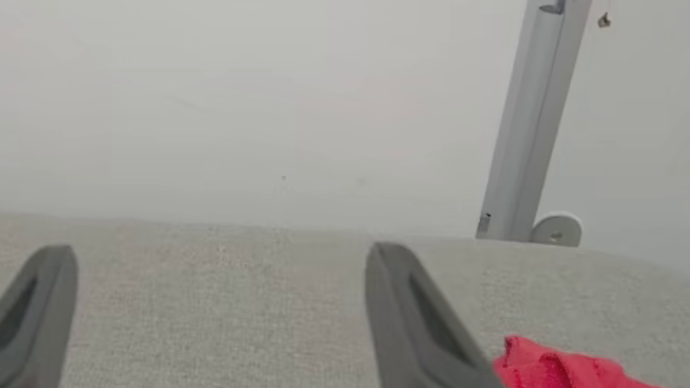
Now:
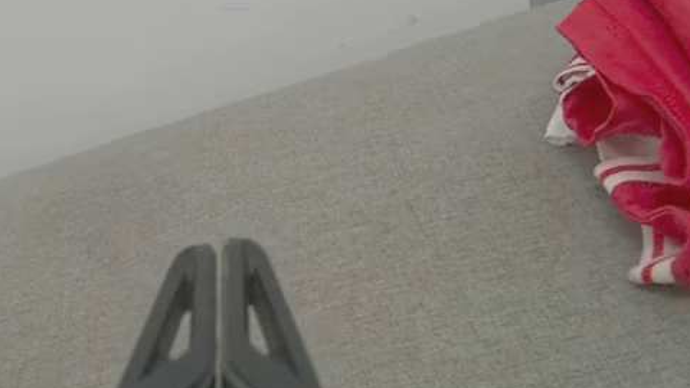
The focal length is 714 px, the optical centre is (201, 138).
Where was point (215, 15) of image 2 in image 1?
[161, 98]
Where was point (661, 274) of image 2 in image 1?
out of view
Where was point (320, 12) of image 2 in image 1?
[269, 135]
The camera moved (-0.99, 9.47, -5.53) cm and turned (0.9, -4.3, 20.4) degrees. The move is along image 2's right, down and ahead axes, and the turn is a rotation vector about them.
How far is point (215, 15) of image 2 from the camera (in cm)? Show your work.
In image 1: (161, 98)
Lens distortion: small
Without the rotation = (161, 98) rotated by (-0.9, 4.3, -20.4) degrees = (204, 116)
Parallax in y = 116 - 15 = 101 px
Pixels from centre = 116 - 138 = -22 px
Depth = (focal length * move down - pixels from centre * move ahead) / parallax = (714 * 9.47 - (-22) * (-5.53)) / 101 = (6761.58 - 121.66) / 101 = 6639.92 / 101 = 65.7 cm
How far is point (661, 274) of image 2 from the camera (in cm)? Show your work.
In image 1: out of view, so can't triangulate
Estimated depth ≈ 22.7 cm
